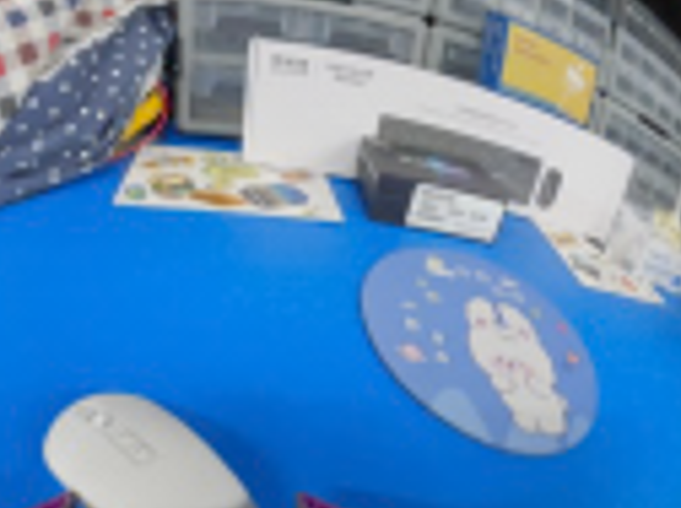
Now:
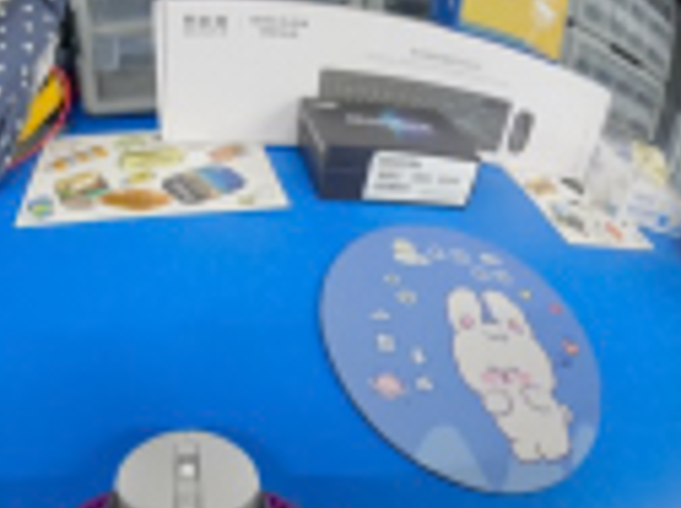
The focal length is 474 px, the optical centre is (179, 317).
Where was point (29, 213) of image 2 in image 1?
[125, 195]
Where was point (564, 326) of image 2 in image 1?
[568, 342]
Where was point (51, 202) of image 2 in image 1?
[144, 190]
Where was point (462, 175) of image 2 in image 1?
[490, 213]
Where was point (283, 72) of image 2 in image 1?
[349, 114]
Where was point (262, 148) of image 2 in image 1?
[325, 176]
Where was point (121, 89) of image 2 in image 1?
[211, 114]
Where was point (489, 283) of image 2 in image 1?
[504, 299]
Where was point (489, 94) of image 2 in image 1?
[522, 151]
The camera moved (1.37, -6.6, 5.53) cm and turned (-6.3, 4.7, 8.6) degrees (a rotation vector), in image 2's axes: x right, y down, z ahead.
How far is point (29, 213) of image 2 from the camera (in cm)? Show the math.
Match in image 1: (125, 195)
Lens distortion: too large to triangulate
Depth ≈ 35.4 cm
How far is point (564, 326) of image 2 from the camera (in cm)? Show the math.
Match in image 1: (568, 342)
Lens distortion: too large to triangulate
Depth ≈ 25.8 cm
